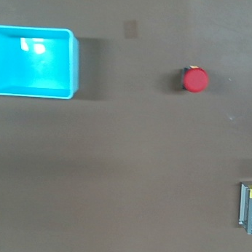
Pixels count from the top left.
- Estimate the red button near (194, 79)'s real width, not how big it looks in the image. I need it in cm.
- Roughly 4.2 centimetres
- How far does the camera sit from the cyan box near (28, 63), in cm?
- Roughly 51.8 centimetres
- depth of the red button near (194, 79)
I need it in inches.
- Roughly 17.4 inches
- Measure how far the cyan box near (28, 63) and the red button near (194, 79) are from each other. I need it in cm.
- Roughly 30.5 centimetres
